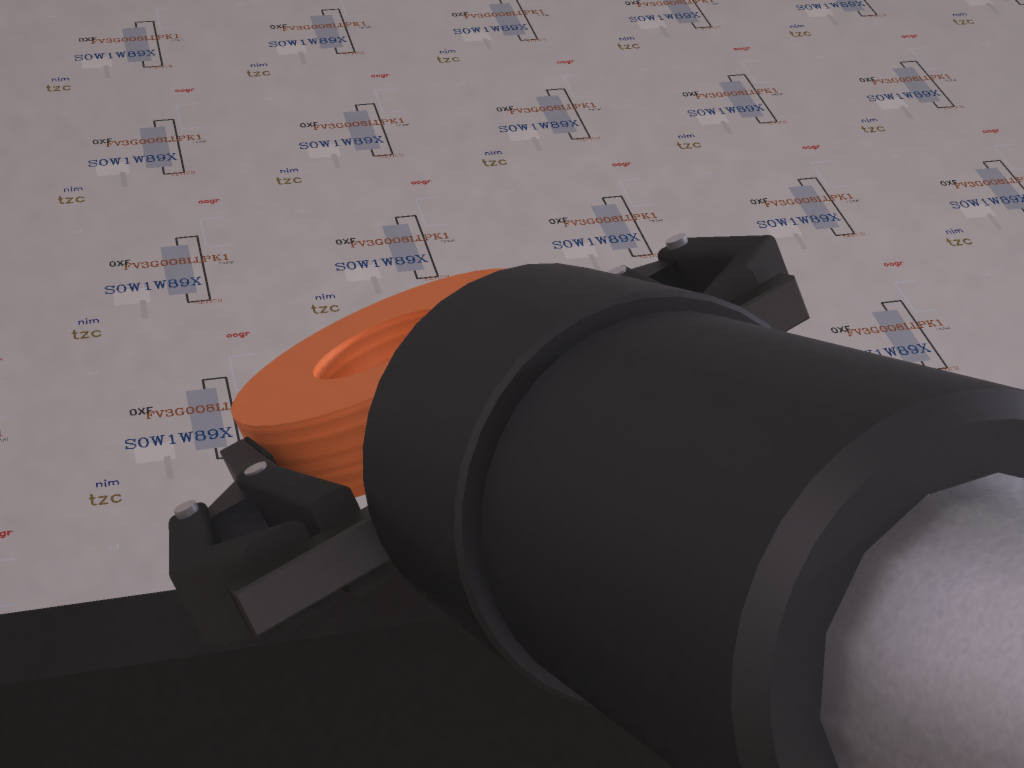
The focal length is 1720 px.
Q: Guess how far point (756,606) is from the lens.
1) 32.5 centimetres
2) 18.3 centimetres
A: 2) 18.3 centimetres
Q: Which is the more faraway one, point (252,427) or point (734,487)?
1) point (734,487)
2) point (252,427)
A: 2) point (252,427)
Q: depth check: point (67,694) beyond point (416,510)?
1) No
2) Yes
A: 2) Yes
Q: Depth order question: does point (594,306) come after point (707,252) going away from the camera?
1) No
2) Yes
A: 1) No
